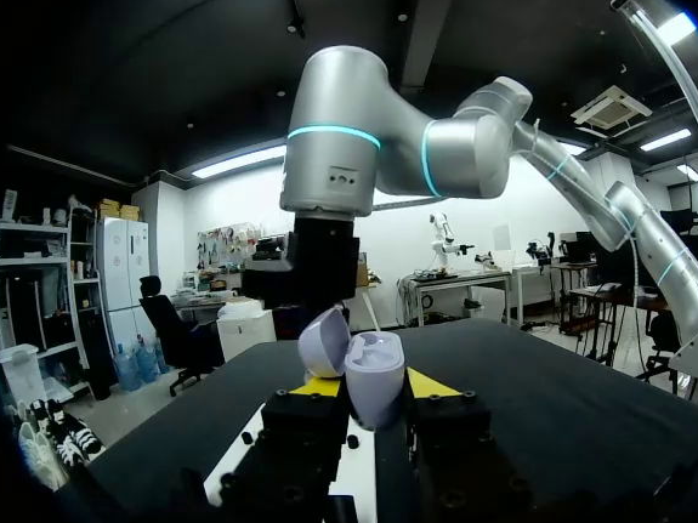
viewer distance to the case near [374, 380]:
9 centimeters
viewer distance to the surface at [174, 231]:
319 centimeters
viewer distance to the surface at [375, 271]:
301 centimeters
viewer distance to the surface at [527, 462]:
13 centimeters
viewer distance to the surface at [403, 489]:
14 centimeters
viewer distance to the surface at [506, 445]:
16 centimeters
the surface at [549, 331] range from camera:
212 centimeters
